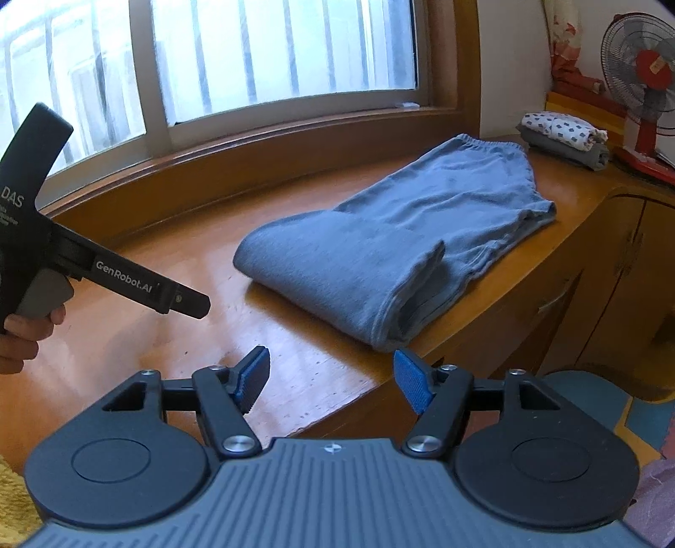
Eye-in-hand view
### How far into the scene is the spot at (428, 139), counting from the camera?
About 0.661 m.

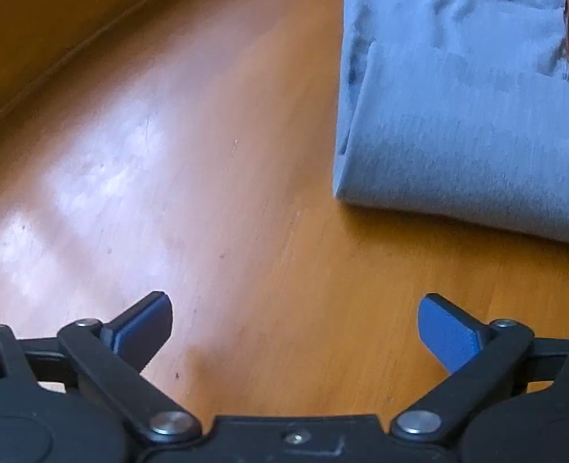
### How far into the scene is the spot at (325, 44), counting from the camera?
About 0.304 m.

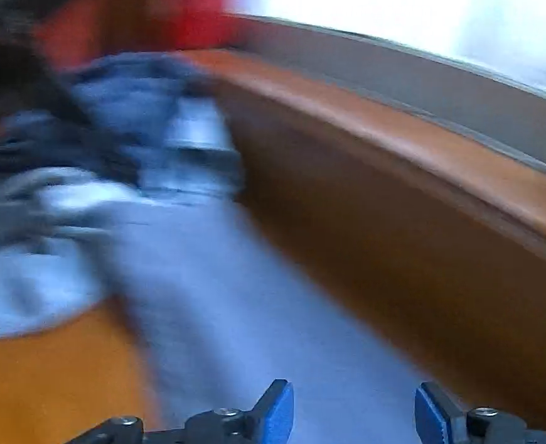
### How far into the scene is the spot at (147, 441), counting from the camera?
About 0.082 m.

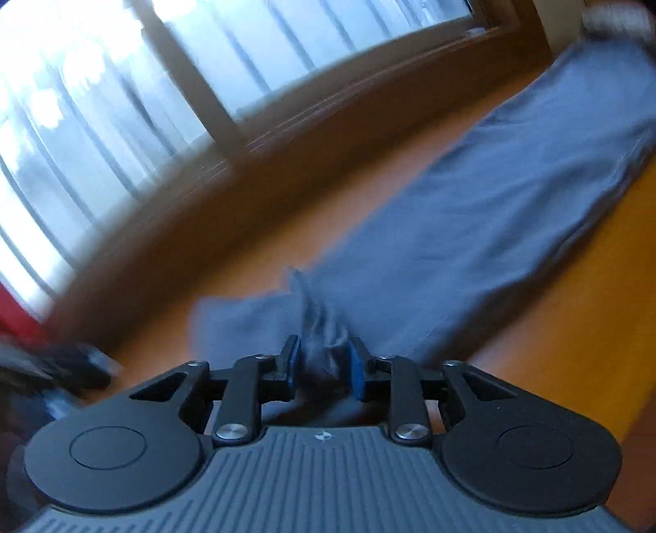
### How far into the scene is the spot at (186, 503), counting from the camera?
About 0.035 m.

